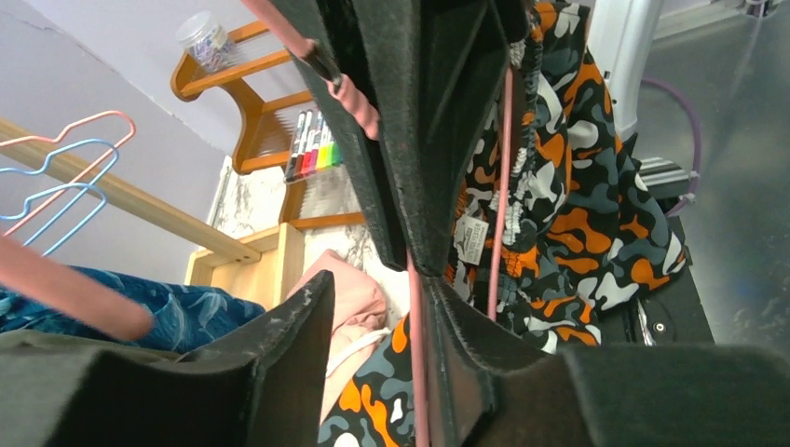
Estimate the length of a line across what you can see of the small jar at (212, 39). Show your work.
Physical span ≈ 5.7 cm
Edges: (191, 56), (224, 30)
Span in the image = √((224 − 191)² + (56 − 30)²) = 42 px
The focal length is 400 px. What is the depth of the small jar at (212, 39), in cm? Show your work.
Distance from the camera = focal length × physical span ÷ span in the image = 400 × 5.7 ÷ 42 = 54.3 cm
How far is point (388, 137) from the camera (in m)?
0.100
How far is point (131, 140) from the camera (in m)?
0.780
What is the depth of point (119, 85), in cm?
77.1
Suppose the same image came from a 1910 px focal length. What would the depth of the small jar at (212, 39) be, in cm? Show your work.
Distance from the camera = focal length × physical span ÷ span in the image = 1910 × 5.7 ÷ 42 = 259.2 cm
